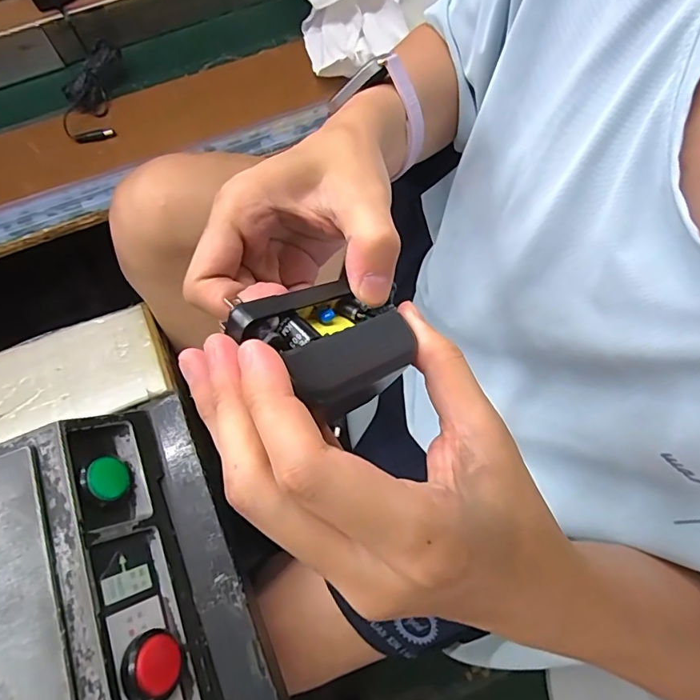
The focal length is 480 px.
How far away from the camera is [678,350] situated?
0.712 feet

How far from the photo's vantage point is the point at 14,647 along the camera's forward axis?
32.0 centimetres

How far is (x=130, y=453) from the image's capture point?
0.428 meters

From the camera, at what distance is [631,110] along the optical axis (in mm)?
207

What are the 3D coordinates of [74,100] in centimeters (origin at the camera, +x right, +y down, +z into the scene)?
(-27.6, -25.1, 45.3)

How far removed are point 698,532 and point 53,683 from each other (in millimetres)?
385

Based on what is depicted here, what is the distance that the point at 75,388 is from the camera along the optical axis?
0.452 m

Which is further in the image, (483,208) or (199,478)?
(199,478)

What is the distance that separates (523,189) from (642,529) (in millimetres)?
203

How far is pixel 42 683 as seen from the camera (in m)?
0.314

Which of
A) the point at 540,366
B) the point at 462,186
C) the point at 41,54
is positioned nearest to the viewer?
the point at 540,366

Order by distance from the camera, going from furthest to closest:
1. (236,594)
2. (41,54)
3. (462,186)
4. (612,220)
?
(41,54), (236,594), (462,186), (612,220)

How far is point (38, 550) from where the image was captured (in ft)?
1.108

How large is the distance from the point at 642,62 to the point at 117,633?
46.1 centimetres

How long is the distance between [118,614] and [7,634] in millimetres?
68

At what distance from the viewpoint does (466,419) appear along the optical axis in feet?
0.603

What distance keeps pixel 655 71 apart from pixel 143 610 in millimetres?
456

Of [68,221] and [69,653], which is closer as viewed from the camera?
[69,653]

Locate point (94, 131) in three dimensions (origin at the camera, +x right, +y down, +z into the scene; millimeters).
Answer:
(-255, -219, 454)

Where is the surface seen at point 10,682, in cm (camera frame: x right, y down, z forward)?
(-21.7, 21.0, 31.4)

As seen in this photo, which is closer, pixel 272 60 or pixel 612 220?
pixel 612 220

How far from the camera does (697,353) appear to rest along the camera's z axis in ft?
0.690

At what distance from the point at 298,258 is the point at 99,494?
0.280 meters
